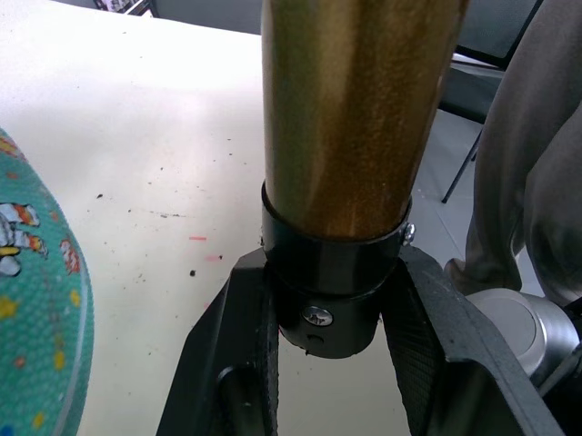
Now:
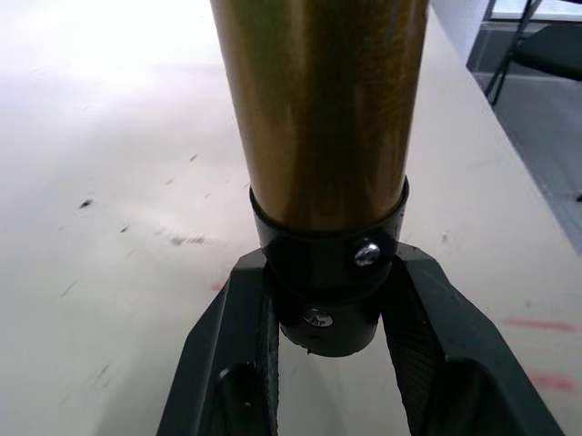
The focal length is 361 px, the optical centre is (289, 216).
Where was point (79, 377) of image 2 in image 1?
[132, 268]
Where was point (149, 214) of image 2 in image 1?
[147, 194]
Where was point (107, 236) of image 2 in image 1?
[125, 205]
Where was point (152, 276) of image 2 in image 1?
[158, 225]
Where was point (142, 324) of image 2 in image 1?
[159, 246]
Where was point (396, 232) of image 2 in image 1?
on the gripper
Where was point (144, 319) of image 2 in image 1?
[159, 244]
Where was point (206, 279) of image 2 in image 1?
[188, 226]
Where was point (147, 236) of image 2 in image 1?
[149, 205]
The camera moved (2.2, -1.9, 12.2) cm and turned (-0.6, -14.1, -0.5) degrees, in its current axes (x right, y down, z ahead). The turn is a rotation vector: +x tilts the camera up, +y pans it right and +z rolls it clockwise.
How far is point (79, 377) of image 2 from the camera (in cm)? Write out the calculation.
Match in image 1: (132, 268)
Lens distortion: small
With the camera's turn undone = (132, 268) rotated by (0.6, 14.1, 0.5) degrees = (229, 260)
Shift in x = 229 - 79 = 150 px
Pixels from centre = 229 - 289 = -60 px
Depth = (focal length * move right - pixels from centre * move ahead) / shift = (361 * 2.2 - (-60) * 12.2) / 150 = (794.2 - (-732)) / 150 = 1526.2 / 150 = 10.2 cm
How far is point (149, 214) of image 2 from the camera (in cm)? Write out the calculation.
Match in image 1: (147, 194)
Lens distortion: small
With the camera's turn undone = (147, 194) rotated by (0.6, 14.1, 0.5) degrees = (242, 191)
Shift in x = 242 - 149 = 93 px
Pixels from centre = 242 - 289 = -47 px
Depth = (focal length * move right - pixels from centre * move ahead) / shift = (361 * 2.2 - (-47) * 12.2) / 93 = (794.2 - (-573.4)) / 93 = 1367.6 / 93 = 14.7 cm
